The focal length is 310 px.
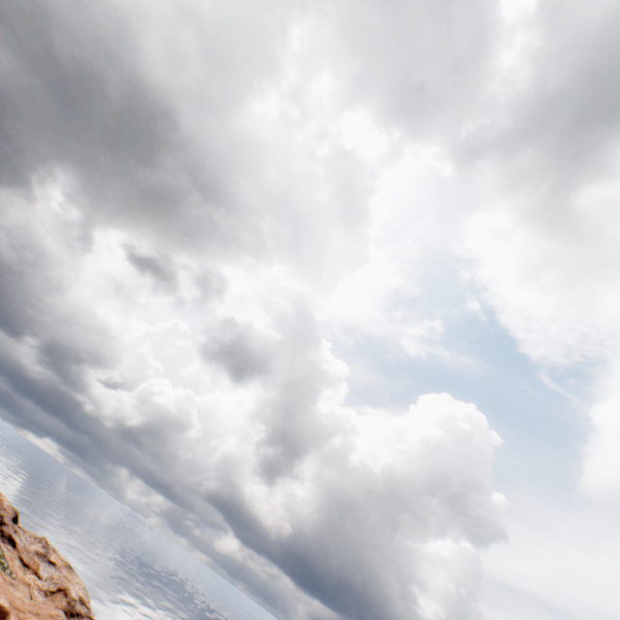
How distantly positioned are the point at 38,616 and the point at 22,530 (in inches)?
533

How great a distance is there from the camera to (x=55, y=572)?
40.2 meters

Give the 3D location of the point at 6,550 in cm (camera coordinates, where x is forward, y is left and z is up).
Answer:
(3553, 3481, -2759)

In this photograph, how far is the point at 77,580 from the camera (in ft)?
140

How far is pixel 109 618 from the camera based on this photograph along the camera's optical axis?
74.7 metres

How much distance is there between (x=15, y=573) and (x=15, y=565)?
1.02 m

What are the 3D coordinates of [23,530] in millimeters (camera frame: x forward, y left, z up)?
(39500, 36476, -28082)

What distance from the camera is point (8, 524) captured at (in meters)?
37.2

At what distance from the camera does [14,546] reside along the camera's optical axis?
121ft

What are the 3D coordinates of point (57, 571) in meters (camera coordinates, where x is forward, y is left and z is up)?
(40.50, 32.97, -34.11)

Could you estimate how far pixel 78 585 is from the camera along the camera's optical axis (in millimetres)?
41906

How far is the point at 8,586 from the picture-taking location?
3169 cm

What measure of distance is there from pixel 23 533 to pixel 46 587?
7.16 m

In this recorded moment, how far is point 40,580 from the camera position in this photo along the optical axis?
121ft

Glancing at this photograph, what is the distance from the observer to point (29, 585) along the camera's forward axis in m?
34.8
